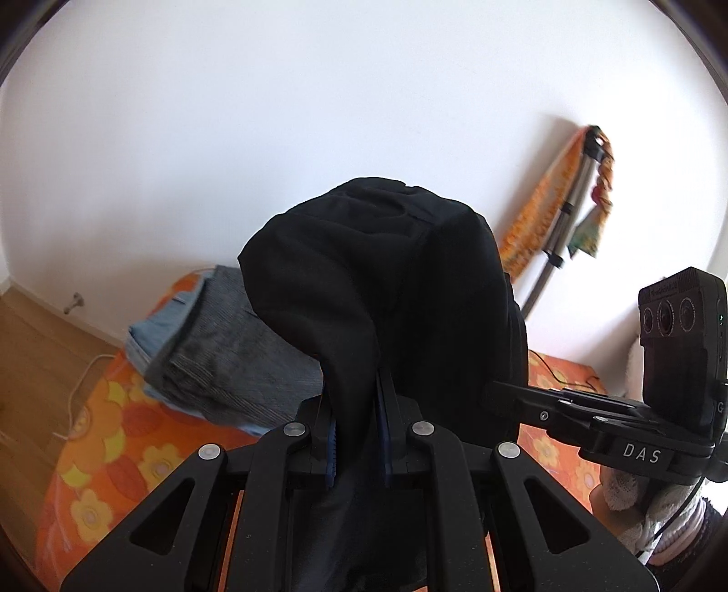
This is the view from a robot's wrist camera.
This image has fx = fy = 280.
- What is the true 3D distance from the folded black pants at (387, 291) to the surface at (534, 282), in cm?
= 49.3
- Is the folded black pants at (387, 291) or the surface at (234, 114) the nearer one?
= folded black pants at (387, 291)
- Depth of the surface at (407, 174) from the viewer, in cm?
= 39.5
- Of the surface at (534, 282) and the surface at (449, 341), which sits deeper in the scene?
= surface at (534, 282)
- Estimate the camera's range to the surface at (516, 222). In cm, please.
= 41.6
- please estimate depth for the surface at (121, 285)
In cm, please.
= 49.2
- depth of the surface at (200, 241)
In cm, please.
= 44.5
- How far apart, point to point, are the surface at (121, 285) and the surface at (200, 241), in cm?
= 29.6
